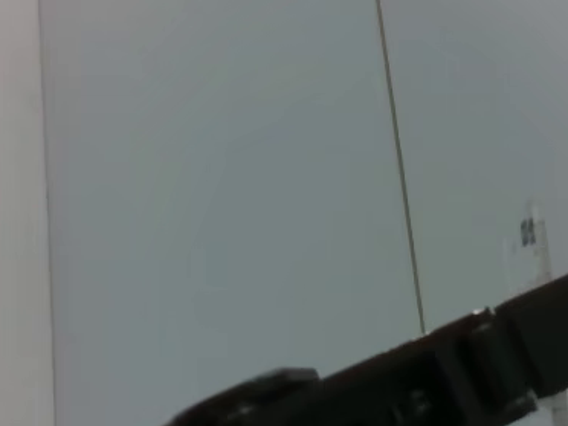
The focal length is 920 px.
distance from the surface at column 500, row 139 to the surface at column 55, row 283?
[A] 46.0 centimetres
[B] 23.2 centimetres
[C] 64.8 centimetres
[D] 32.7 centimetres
A

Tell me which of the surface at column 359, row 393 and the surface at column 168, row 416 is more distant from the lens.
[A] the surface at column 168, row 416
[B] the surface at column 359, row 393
A

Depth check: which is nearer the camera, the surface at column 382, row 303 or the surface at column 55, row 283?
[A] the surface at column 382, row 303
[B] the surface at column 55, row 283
A

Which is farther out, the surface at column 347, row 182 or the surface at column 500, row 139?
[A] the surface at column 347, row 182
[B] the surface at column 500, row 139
A

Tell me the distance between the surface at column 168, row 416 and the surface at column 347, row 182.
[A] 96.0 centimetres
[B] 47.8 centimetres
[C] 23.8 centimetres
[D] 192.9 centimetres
C

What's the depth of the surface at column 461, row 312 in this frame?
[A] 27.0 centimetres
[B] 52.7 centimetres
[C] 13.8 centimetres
B

